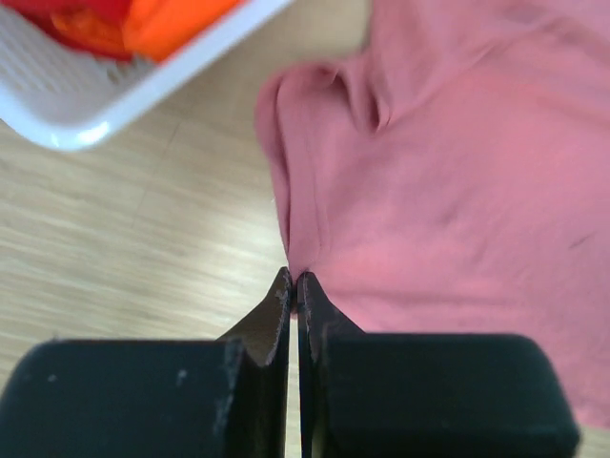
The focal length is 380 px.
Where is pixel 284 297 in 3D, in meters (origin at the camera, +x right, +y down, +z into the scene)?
(-0.006, 0.020, 0.112)

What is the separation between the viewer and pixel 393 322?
1.302 feet

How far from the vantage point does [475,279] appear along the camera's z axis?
1.290 feet

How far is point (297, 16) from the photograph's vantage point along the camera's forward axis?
0.326 m

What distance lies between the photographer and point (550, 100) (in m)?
0.357

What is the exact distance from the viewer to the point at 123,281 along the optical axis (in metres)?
0.347

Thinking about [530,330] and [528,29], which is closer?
[528,29]

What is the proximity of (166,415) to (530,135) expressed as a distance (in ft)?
1.380

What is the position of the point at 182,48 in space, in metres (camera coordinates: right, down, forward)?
(-0.079, -0.117, 0.237)

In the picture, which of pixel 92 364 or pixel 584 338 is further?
pixel 584 338

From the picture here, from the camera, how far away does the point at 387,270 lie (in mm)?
374

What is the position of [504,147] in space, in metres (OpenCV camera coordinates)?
(0.194, -0.082, 0.363)

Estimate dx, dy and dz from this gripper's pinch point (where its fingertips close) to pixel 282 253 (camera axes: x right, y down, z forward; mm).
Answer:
(-20, 4, 220)

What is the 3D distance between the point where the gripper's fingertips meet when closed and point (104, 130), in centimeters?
15.6

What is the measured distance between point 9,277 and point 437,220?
398 millimetres

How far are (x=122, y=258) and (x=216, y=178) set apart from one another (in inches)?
4.46

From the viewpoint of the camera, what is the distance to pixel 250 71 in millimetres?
328

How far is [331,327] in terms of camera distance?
0.089m

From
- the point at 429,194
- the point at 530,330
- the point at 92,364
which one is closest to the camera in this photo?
the point at 92,364

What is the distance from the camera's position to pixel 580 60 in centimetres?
34.8

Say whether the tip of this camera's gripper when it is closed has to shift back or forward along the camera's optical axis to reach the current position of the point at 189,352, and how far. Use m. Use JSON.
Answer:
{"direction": "back", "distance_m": 0.116}

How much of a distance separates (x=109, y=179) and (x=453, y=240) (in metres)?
0.330

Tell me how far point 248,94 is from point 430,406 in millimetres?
336

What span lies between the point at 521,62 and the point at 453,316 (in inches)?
10.23

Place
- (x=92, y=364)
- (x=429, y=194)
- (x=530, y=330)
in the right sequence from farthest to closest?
(x=530, y=330) → (x=429, y=194) → (x=92, y=364)

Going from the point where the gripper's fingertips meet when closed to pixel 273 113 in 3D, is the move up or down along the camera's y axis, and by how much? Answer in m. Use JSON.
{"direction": "up", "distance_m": 0.117}

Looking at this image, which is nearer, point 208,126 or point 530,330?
point 208,126
